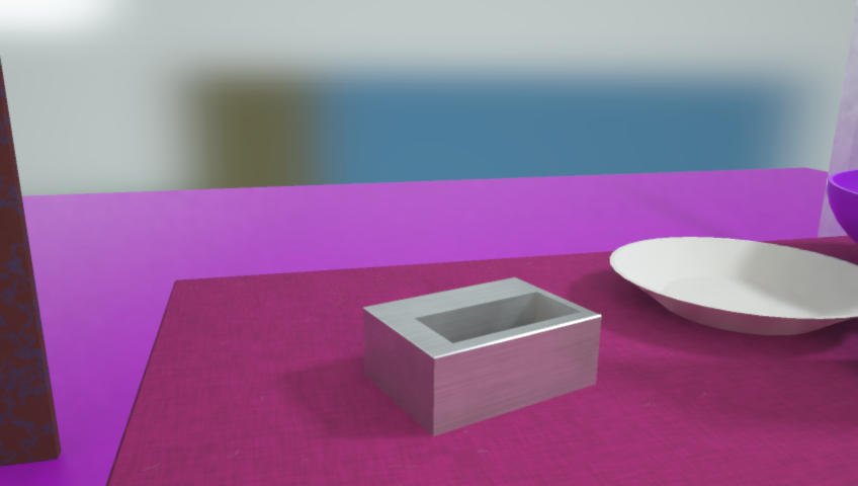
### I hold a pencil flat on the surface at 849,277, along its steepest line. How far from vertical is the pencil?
56°

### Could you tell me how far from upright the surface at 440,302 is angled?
90°

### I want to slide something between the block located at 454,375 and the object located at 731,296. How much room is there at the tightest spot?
80 millimeters

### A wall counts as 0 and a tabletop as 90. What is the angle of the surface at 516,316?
0°

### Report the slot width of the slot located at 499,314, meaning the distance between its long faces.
34 millimeters

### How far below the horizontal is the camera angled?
15°

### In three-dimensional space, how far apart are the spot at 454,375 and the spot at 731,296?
258 millimeters

